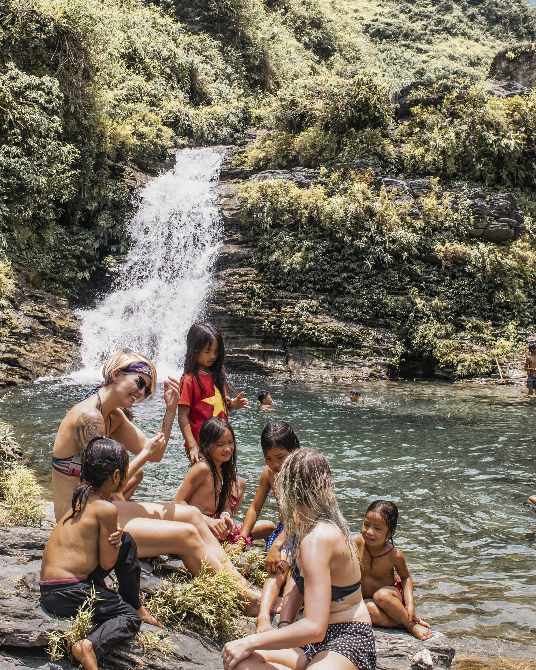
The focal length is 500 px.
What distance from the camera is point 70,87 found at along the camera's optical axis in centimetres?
2047

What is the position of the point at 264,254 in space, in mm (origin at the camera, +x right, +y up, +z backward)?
(-154, 3192, -19750)

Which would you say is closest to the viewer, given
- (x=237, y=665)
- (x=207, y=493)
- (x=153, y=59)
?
(x=237, y=665)

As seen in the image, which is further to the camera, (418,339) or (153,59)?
(153,59)

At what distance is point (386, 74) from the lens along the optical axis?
41500 millimetres

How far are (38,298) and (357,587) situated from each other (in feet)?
56.2

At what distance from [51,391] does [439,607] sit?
11.6 metres

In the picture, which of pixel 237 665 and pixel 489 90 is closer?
pixel 237 665

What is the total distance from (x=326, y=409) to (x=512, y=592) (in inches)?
304

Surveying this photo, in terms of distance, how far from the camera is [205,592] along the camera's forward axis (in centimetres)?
334

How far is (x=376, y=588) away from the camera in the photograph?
3953mm

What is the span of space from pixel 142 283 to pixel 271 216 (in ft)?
19.2

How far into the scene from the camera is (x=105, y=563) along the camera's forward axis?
9.40ft

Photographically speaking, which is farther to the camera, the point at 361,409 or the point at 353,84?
the point at 353,84

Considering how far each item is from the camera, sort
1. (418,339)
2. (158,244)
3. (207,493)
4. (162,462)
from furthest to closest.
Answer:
(158,244), (418,339), (162,462), (207,493)

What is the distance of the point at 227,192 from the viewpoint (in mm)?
22031

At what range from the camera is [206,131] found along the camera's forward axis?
26688 millimetres

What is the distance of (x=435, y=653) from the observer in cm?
335

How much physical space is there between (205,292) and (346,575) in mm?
16802

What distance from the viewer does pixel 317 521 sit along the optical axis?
2656 mm

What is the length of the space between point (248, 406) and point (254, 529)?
126cm

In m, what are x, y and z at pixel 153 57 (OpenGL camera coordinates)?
(-6.55, 15.94, -28.62)

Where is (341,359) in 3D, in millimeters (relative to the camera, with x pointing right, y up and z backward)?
(2576, -862, -17516)
